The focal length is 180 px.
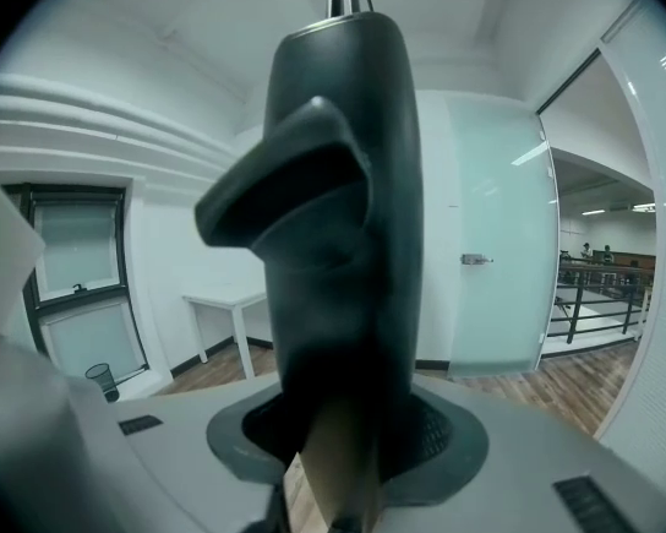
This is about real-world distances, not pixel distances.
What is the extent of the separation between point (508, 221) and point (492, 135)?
710 millimetres

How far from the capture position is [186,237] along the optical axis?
1.57m

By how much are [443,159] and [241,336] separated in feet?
6.69

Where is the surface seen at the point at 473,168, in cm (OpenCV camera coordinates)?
(104.1, -76.1, 109.6)

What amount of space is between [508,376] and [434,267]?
1231 mm

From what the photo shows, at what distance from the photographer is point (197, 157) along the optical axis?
4.704 ft

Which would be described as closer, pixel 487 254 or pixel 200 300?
pixel 487 254

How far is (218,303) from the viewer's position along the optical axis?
50.45 inches

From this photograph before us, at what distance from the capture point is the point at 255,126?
1752mm

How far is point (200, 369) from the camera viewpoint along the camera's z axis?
147.9cm

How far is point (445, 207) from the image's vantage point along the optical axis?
121.3 centimetres

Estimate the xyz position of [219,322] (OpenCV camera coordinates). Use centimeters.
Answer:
(-130.5, 62.8, 190.7)

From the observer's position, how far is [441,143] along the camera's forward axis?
116.3cm

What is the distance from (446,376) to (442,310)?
61.0 cm

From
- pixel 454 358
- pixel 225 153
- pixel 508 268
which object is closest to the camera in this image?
pixel 508 268

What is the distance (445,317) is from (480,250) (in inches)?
23.34

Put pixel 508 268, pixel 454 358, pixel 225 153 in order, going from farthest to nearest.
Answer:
pixel 225 153 → pixel 454 358 → pixel 508 268

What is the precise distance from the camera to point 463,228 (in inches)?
46.31

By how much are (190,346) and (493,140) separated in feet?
10.74

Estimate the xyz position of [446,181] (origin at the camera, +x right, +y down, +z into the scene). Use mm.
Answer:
(837, -648, 1188)

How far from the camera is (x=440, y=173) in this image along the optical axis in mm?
1197

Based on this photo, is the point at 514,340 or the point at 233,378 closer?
the point at 514,340

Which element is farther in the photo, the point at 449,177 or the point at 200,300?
the point at 200,300
